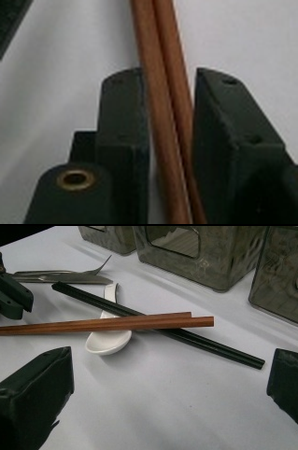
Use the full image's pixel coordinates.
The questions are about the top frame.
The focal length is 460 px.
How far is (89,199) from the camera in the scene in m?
0.064

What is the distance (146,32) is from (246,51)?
0.044 metres

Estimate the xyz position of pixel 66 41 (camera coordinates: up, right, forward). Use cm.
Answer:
(2.3, -2.7, 14.8)

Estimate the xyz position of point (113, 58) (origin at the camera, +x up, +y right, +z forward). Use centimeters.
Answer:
(1.8, -1.2, 14.9)

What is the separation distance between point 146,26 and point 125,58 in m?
0.018

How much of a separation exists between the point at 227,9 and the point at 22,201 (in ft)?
0.323

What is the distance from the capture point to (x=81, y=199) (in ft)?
0.209

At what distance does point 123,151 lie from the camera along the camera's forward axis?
0.073m

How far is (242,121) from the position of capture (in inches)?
3.12

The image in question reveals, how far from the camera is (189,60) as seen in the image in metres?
0.154

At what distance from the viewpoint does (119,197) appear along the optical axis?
7.3 centimetres

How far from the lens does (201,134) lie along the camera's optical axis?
8.9 centimetres

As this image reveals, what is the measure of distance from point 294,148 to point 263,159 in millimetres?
78

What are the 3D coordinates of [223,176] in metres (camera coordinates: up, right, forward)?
(-0.010, 0.012, 0.077)

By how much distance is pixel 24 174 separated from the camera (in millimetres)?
126

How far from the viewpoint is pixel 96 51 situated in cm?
14.9
